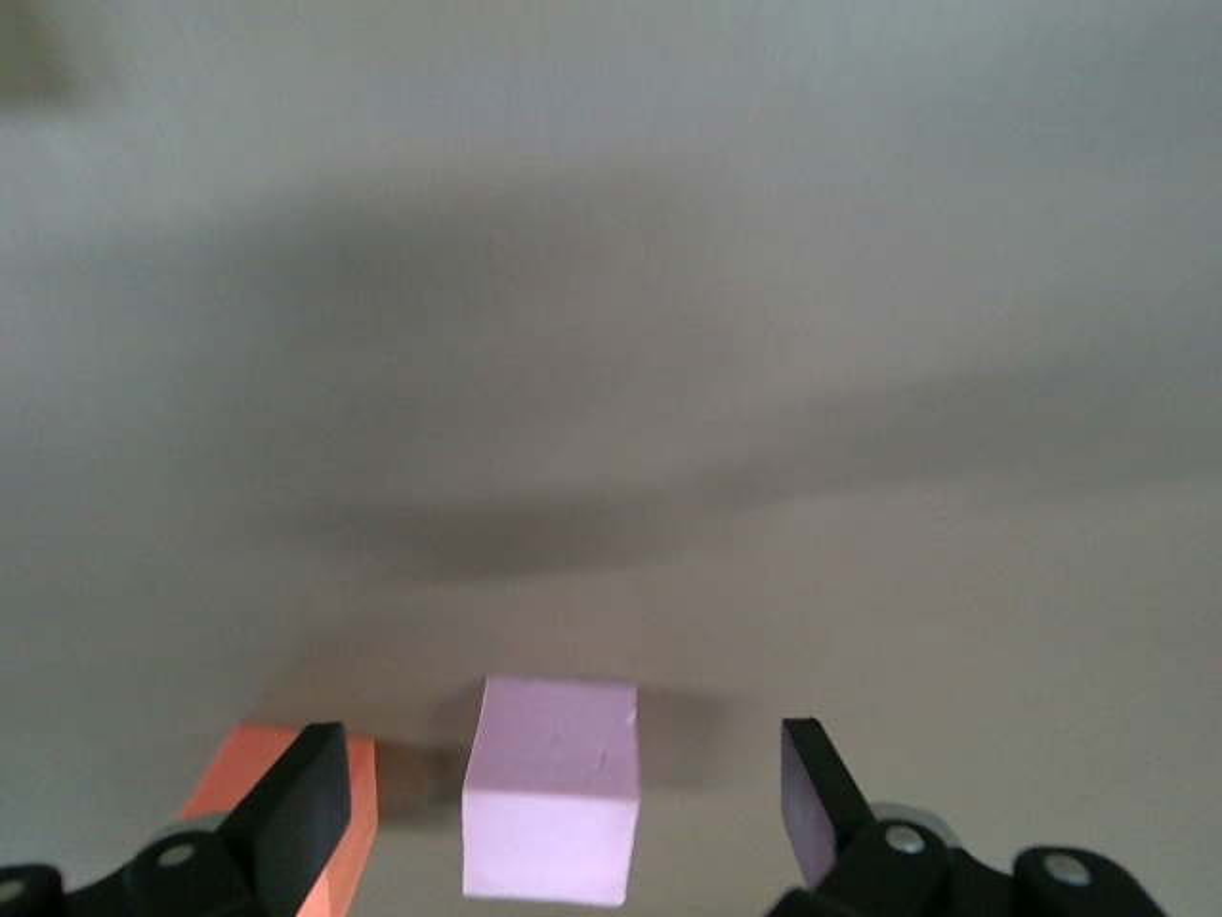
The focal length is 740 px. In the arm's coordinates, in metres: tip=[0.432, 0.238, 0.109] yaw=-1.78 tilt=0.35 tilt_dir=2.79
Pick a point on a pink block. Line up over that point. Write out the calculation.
Pink block: pixel (554, 772)
Going straight down, the gripper lands at: (597, 485)
Error right in the image ≈ -0.016 m
Error up in the image ≈ -0.098 m
Image right, in the arm's axes = (cos(yaw), sin(yaw)) = (cos(-1.78), sin(-1.78)) = (-0.208, -0.978)
Image up, in the arm's axes = (-sin(yaw), cos(yaw)) = (0.978, -0.208)
Move = error right × image right + error up × image up = -0.016 × (-0.208, -0.978) + (-0.098) × (0.978, -0.208) = (-0.093, 0.036) m
Target = tip + move = (0.432, 0.238) + (-0.093, 0.036) = (0.339, 0.274) m
Distance to move = √((-0.093)² + 0.036²) = 0.100 m
Lined up before moving (within 0.02 m)? 0.100 ≥ 0.02, so no
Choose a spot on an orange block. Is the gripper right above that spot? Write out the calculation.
Orange block: pixel (252, 749)
Going straight down, the gripper lands at: (597, 485)
Error right in the image ≈ -0.148 m
Error up in the image ≈ -0.120 m
Image right, in the arm's axes = (cos(yaw), sin(yaw)) = (cos(-1.78), sin(-1.78)) = (-0.208, -0.978)
Image up, in the arm's axes = (-sin(yaw), cos(yaw)) = (0.978, -0.208)
Move = error right × image right + error up × image up = -0.148 × (-0.208, -0.978) + (-0.120) × (0.978, -0.208) = (-0.087, 0.170) m
Target = tip + move = (0.432, 0.238) + (-0.087, 0.170) = (0.345, 0.408) m
Distance to move = √((-0.087)² + 0.170²) = 0.191 m
Lined up (within 0.02 m)? 0.191 ≥ 0.02, so no
